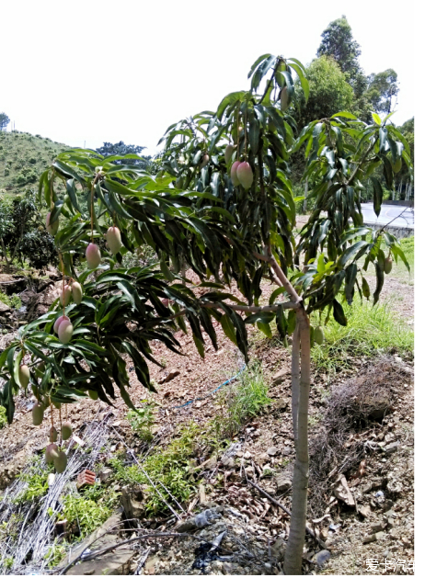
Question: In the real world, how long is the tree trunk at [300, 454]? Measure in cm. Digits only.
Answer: 105

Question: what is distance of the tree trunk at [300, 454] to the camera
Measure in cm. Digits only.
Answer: 265

